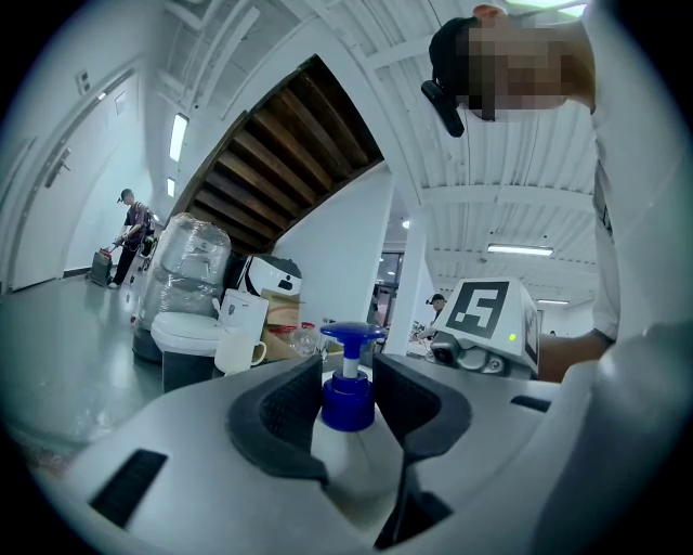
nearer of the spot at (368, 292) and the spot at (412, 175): The spot at (368, 292).
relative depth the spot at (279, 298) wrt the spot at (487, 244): -99 centimeters.
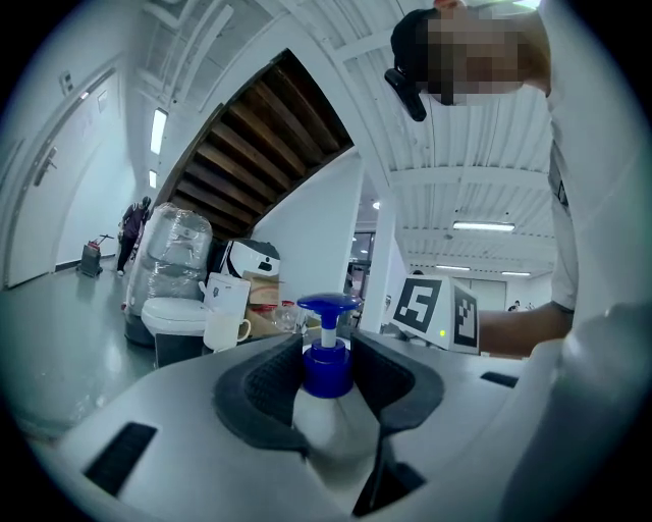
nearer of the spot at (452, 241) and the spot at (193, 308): The spot at (193, 308).
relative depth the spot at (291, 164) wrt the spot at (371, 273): -45 centimeters.
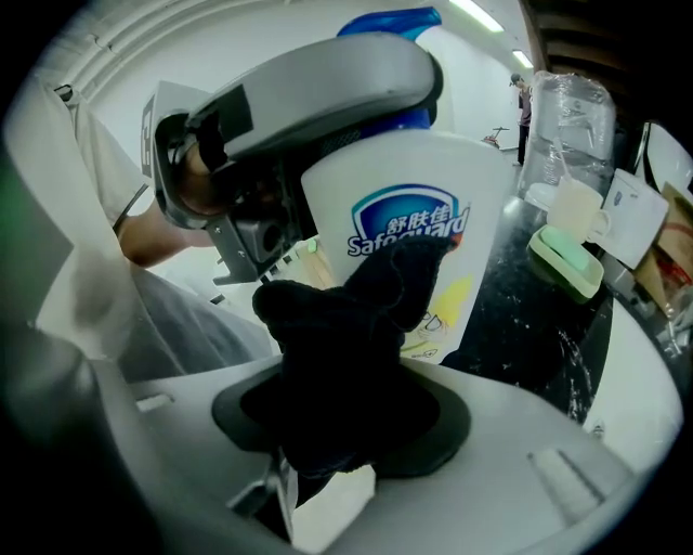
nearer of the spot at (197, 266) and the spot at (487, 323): The spot at (487, 323).
